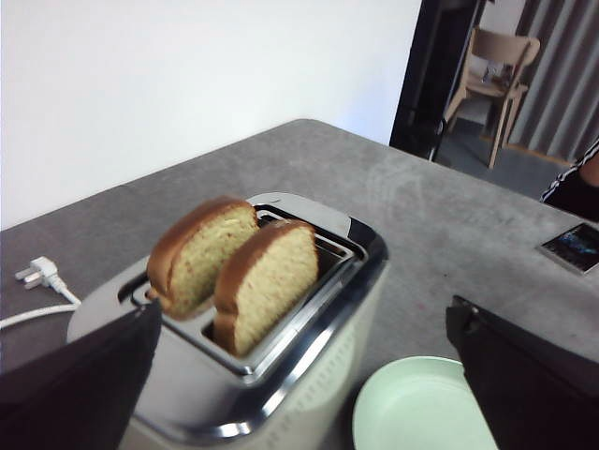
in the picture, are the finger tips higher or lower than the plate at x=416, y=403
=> higher
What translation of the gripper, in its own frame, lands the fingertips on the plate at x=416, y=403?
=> 11.9 centimeters right; 26.8 centimeters down; 24.8 centimeters forward
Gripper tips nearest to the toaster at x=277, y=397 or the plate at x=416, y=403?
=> the toaster
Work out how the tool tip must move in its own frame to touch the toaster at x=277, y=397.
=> 1.7 centimeters left; 11.0 centimeters down; 8.4 centimeters forward
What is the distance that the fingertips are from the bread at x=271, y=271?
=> 16.5 centimeters
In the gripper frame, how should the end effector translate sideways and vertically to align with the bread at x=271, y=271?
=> 2.4 centimeters left; 6.2 centimeters down
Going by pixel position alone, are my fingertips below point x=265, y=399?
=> no
